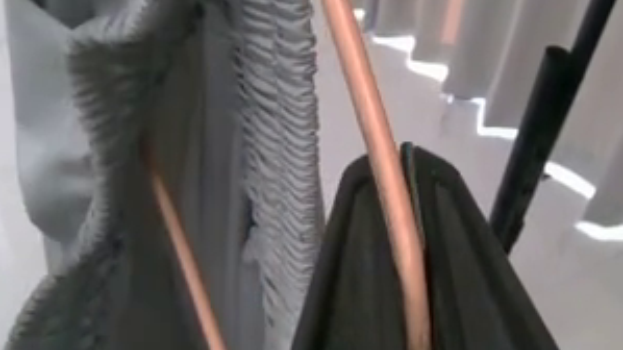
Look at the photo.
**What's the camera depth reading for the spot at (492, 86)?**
1.70 meters

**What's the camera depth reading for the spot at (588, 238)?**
1.50 meters

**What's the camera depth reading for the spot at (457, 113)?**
1.82 meters

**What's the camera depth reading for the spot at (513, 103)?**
1.69 meters

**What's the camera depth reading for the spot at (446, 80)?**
1.83 meters

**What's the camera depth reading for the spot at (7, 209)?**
1.44 meters

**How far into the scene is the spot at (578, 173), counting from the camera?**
1.60 meters

